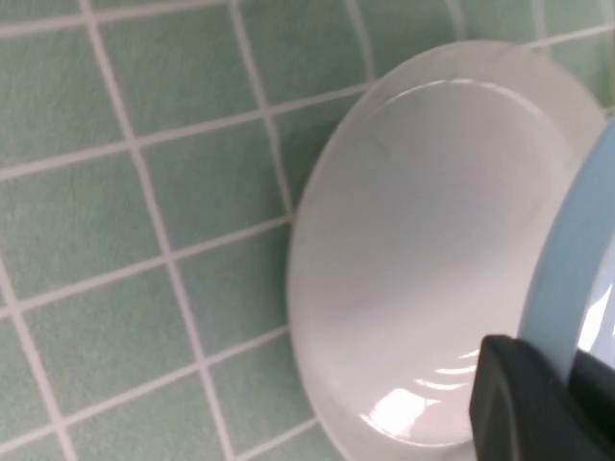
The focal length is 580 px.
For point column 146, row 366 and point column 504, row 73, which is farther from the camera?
Point column 504, row 73

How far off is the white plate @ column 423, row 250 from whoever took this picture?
0.216 metres

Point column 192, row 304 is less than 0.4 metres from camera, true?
Yes

